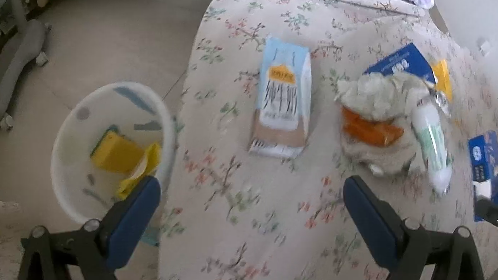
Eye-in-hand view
What width must the gripper clear to close on the light blue milk carton at pixel 285,103? Measure in inches. Digits only. 2.0
i need the depth for the orange wrapper at pixel 371,127
Measure in inches. Digits only. 8.1
Measure how far the white trash bin at pixel 80,174 and the light blue milk carton at pixel 285,103 are from each other. Measure in inches. Digits only. 11.7
